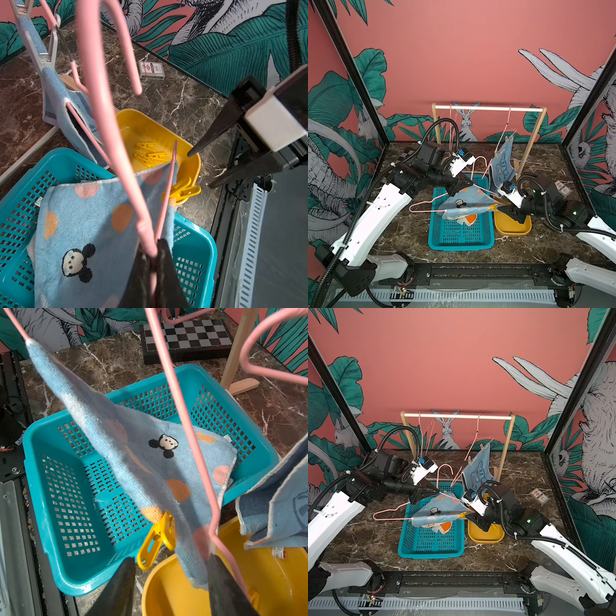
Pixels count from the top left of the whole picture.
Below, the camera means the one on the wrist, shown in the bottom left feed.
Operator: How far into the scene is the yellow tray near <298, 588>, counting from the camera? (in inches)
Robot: 9.7
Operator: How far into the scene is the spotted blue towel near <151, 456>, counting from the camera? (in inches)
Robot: 10.7
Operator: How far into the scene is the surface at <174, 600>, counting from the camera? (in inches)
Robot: 10.4
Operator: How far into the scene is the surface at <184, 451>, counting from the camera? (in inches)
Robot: 11.5
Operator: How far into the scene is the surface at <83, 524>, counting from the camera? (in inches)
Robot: 11.7
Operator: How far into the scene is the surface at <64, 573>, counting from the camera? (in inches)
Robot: 8.1
